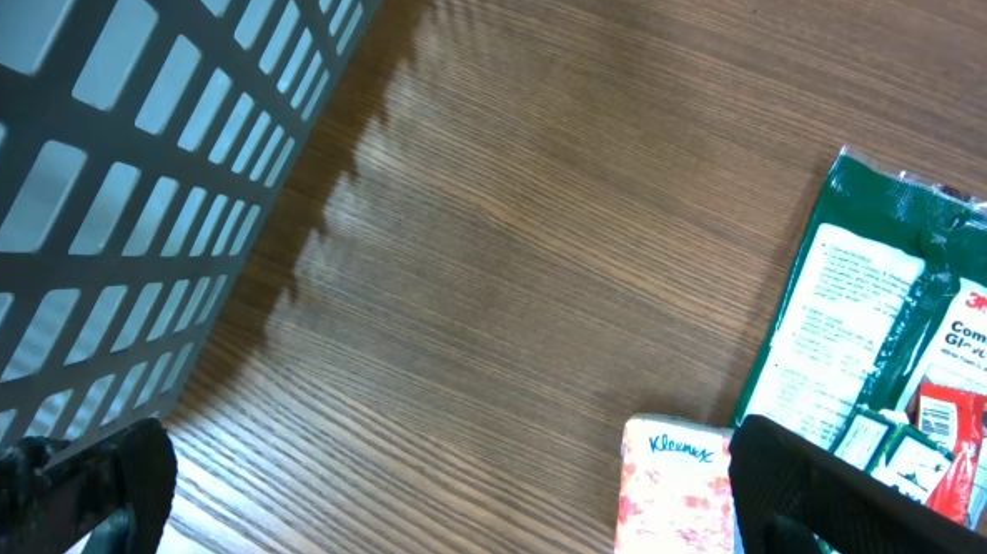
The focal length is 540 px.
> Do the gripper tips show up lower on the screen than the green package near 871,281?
Yes.
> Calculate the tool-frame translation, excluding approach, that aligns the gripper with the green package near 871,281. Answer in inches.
The alignment correction needed for the green package near 871,281 in the tool frame is 8.5 inches to the right and 2.4 inches down.
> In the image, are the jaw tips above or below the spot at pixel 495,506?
In the image, the jaw tips are above the spot at pixel 495,506.
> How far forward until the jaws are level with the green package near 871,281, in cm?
17.5 centimeters.
